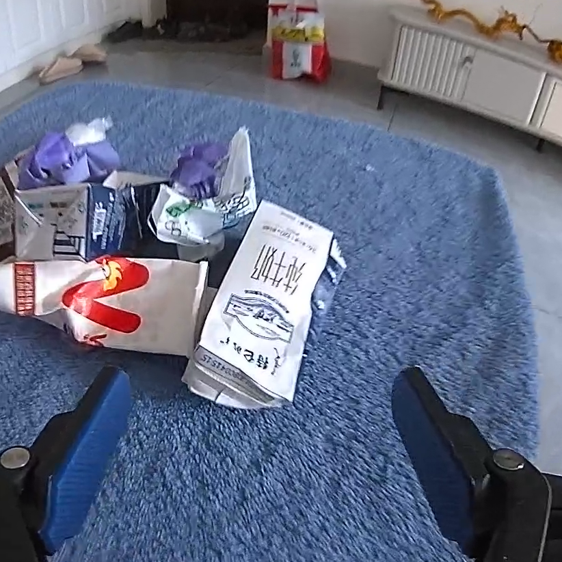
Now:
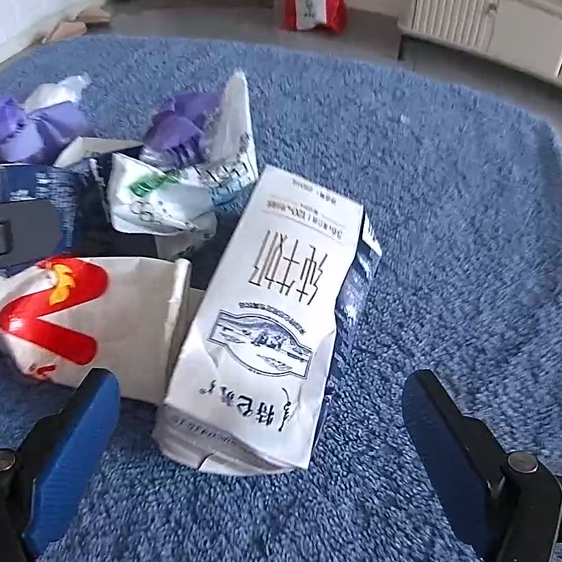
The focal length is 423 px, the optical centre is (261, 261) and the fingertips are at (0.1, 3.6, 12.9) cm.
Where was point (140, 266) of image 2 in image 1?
[172, 266]
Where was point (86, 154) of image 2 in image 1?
[123, 184]
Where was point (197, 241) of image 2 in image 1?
[210, 252]
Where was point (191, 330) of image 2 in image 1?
[211, 308]
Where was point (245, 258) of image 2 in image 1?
[248, 261]
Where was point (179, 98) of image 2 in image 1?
[196, 146]
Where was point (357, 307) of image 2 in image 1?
[326, 303]
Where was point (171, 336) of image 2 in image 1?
[197, 313]
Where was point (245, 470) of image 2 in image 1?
[248, 401]
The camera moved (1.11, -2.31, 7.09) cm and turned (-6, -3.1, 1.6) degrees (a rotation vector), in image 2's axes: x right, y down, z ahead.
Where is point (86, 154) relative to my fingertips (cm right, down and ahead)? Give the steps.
Same point in image 1: (123, 184)
Lens distortion: too large to triangulate
Estimated depth ≈ 19.9 cm
Right of the camera ≈ -9.0 cm
Down from the camera ≈ -5.5 cm
Offset = (right, down, depth) - fingertips = (-9.0, -5.5, 19.9) - (0.1, 3.6, 12.9) = (-9.1, -9.1, 7.0) cm
If I closed now, would that point be between the fingertips? no
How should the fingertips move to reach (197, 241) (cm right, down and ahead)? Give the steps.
Same point in image 1: (210, 252)
Lens distortion: small
With the camera's turn undone = (210, 252) rotated by (6, 3.1, -1.6) degrees = (232, 209)
Shift in x = 232 - 197 = 35 px
Pixels from centre = 232 - 261 = -29 px
Depth = (focal length * move right - pixels from centre * move ahead) / shift = (423 * 1.11 - (-29) * 7.09) / 35 = (469.53 - (-205.61)) / 35 = 675.14 / 35 = 19.3 cm
Right of the camera = (x - centre x) * depth / focal length = (197 - 261) * 19.3 / 423 = -2.9 cm
Down from the camera = (y - centre y) * depth / focal length = (241 - 261) * 19.3 / 423 = -0.9 cm
Offset = (right, down, depth) - fingertips = (-2.9, -0.9, 19.3) - (0.1, 3.6, 12.9) = (-3.0, -4.5, 6.4) cm
If I closed now, would that point be between the fingertips? no
